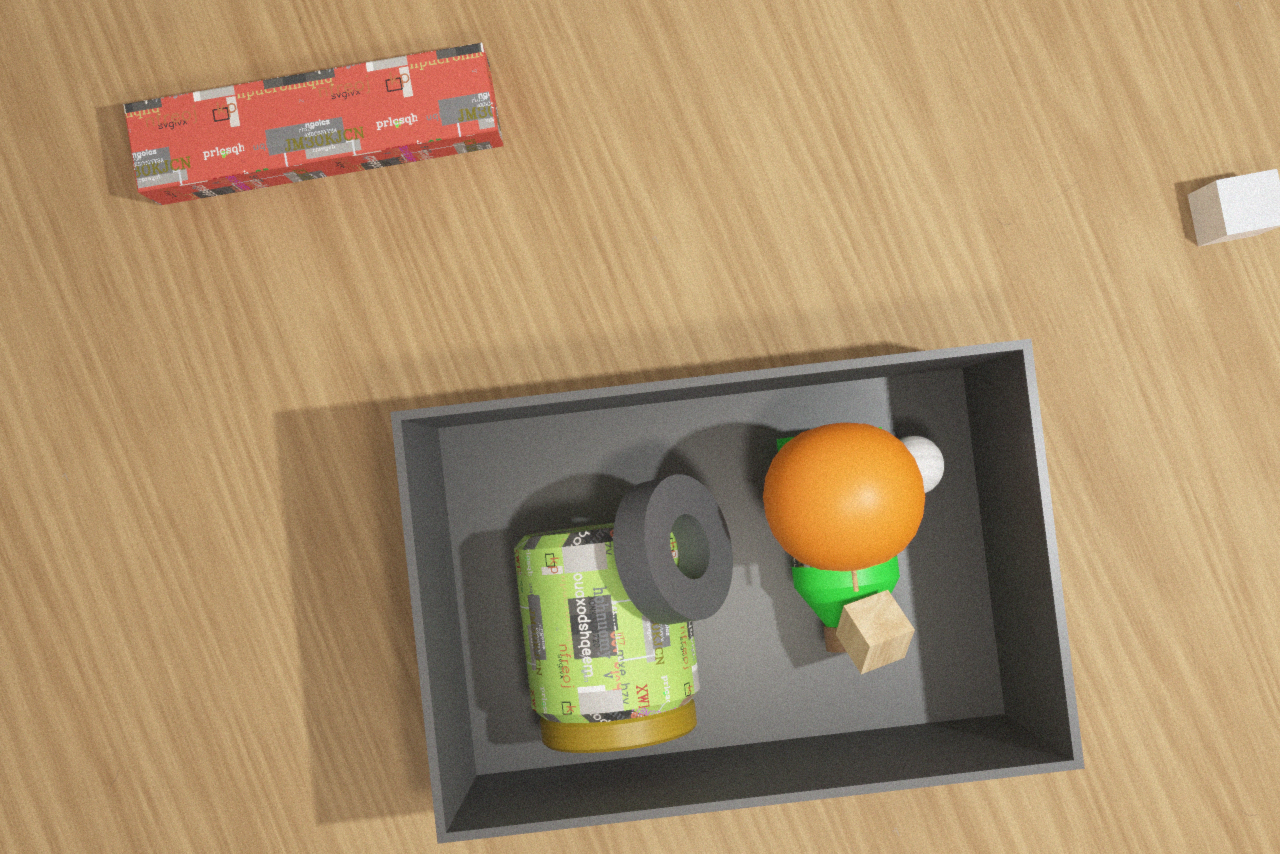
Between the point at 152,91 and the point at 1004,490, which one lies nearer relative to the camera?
the point at 1004,490

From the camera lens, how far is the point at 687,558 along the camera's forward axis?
26.43 inches

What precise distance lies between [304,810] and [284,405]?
0.731 ft

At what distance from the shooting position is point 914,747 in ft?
2.234

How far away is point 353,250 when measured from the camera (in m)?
0.747

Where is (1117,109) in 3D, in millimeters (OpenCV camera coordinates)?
(267, -177, 750)

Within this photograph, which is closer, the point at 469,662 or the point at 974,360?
the point at 974,360

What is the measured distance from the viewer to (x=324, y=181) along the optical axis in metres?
0.748

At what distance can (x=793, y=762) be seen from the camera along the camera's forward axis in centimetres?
67.9

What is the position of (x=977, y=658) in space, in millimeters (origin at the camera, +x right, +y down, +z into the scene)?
(185, 127, 737)

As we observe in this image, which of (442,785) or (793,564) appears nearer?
(442,785)

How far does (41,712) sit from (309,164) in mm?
335

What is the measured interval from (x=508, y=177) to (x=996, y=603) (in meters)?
0.355

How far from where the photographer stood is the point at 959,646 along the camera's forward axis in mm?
737

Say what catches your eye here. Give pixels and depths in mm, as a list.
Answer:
- box [313, 125]: 712 mm
- block [1236, 207]: 711 mm

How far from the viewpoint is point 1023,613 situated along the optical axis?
0.676 m

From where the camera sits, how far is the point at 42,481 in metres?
0.742

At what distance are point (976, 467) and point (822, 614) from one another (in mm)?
122
